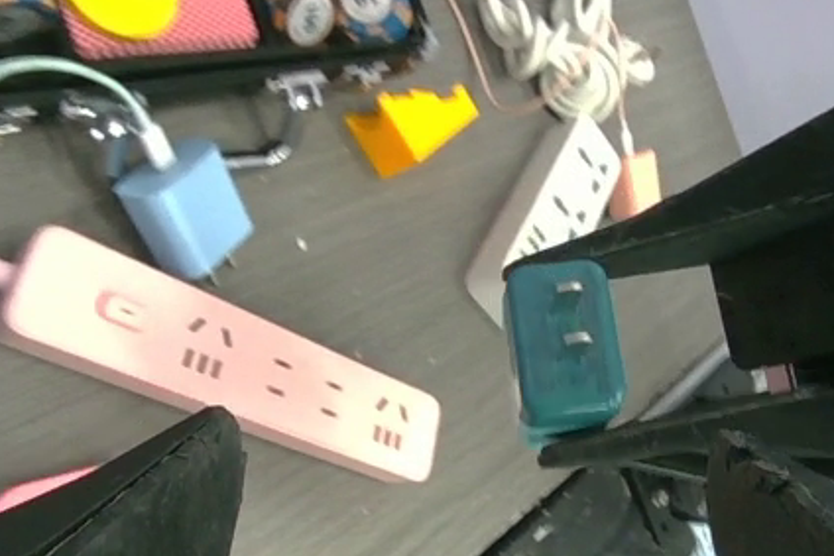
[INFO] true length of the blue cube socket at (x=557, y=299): 4 centimetres
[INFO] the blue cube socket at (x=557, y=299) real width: 3 centimetres
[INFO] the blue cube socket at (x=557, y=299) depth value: 22 centimetres
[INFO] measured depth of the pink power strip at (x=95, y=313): 31 centimetres
